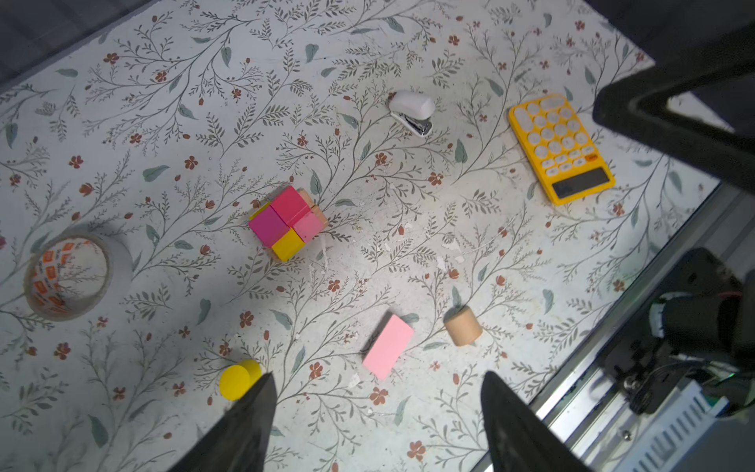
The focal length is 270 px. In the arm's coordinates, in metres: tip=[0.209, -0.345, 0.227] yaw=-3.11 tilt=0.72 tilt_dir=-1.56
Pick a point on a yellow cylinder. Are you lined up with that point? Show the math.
Yellow cylinder: at (239, 378)
Going straight down, the gripper lands at: (371, 334)
Gap right in the image ≈ -0.131 m
Gap up in the image ≈ -0.036 m
Image right, in the arm's axes = (cos(yaw), sin(yaw)) = (cos(-3.11), sin(-3.11)) = (-1.000, -0.032)
Image up, in the arm's axes = (-sin(yaw), cos(yaw)) = (0.032, -1.000)
Move = gap right × image right + gap up × image up = -0.131 × (-1.000, -0.032) + (-0.036) × (0.032, -1.000) = (0.130, 0.040) m
Goal = tip + move = (0.209, -0.345) + (0.130, 0.040) = (0.339, -0.305) m
Length of the move = √(0.130² + 0.040²) = 0.136 m
Lined up (within 0.02 m)? 0.136 ≥ 0.02, so no
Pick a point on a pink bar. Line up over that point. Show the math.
Pink bar: at (388, 347)
Going straight down, the gripper lands at: (371, 334)
Gap right in the image ≈ 0.019 m
Gap up in the image ≈ -0.012 m
Image right, in the arm's axes = (cos(yaw), sin(yaw)) = (cos(-3.11), sin(-3.11)) = (-1.000, -0.032)
Image up, in the arm's axes = (-sin(yaw), cos(yaw)) = (0.032, -1.000)
Move = gap right × image right + gap up × image up = 0.019 × (-1.000, -0.032) + (-0.012) × (0.032, -1.000) = (-0.019, 0.011) m
Goal = tip + move = (0.209, -0.345) + (-0.019, 0.011) = (0.190, -0.334) m
Length of the move = √((-0.019)² + 0.011²) = 0.022 m
Already lined up (within 0.02 m)? 0.022 ≥ 0.02, so no
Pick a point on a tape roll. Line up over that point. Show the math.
Tape roll: at (71, 273)
Going straight down, the gripper lands at: (371, 334)
Gap right in the image ≈ -0.348 m
Gap up in the image ≈ 0.064 m
Image right, in the arm's axes = (cos(yaw), sin(yaw)) = (cos(-3.11), sin(-3.11)) = (-1.000, -0.032)
Image up, in the arm's axes = (-sin(yaw), cos(yaw)) = (0.032, -1.000)
Move = gap right × image right + gap up × image up = -0.348 × (-1.000, -0.032) + 0.064 × (0.032, -1.000) = (0.350, -0.053) m
Goal = tip + move = (0.209, -0.345) + (0.350, -0.053) = (0.559, -0.398) m
Length of the move = √(0.350² + (-0.053)²) = 0.354 m
Already lined up (within 0.02 m)? 0.354 ≥ 0.02, so no
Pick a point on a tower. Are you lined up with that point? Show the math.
Tower: at (288, 222)
Going straight down, the gripper lands at: (371, 334)
Gap right in the image ≈ -0.089 m
Gap up in the image ≈ 0.110 m
Image right, in the arm's axes = (cos(yaw), sin(yaw)) = (cos(-3.11), sin(-3.11)) = (-1.000, -0.032)
Image up, in the arm's axes = (-sin(yaw), cos(yaw)) = (0.032, -1.000)
Move = gap right × image right + gap up × image up = -0.089 × (-1.000, -0.032) + 0.110 × (0.032, -1.000) = (0.093, -0.107) m
Goal = tip + move = (0.209, -0.345) + (0.093, -0.107) = (0.302, -0.452) m
Length of the move = √(0.093² + (-0.107)²) = 0.142 m
Lined up (within 0.02 m)? 0.142 ≥ 0.02, so no
